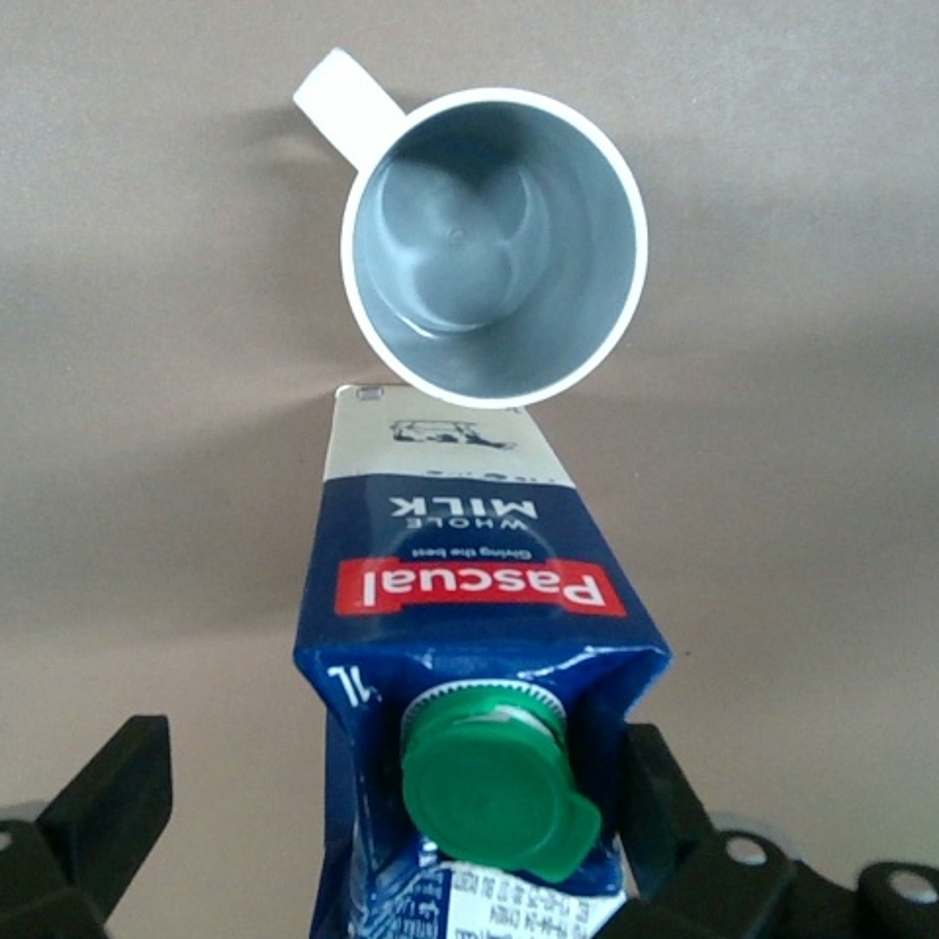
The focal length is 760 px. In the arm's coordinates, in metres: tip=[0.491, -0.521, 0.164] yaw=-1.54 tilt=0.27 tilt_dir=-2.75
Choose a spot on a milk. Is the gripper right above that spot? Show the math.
Milk: at (468, 687)
Spot straight below the gripper: (394, 764)
Offset right in the image: about 0.013 m
Offset up in the image: about 0.035 m
Image right, in the arm's axes = (cos(yaw), sin(yaw)) = (cos(-1.54), sin(-1.54)) = (0.031, -1.000)
Image up, in the arm's axes = (-sin(yaw), cos(yaw)) = (1.000, 0.031)
Move = offset right * image right + offset up * image up = 0.013 * (0.031, -1.000) + 0.035 * (1.000, 0.031) = (0.035, -0.012) m
Target = tip + move = (0.491, -0.521) + (0.035, -0.012) = (0.526, -0.533) m
Length of the move = sqrt(0.035^2 + (-0.012)^2) = 0.037 m
Lined up (within 0.02 m)? 0.037 >= 0.02, so no
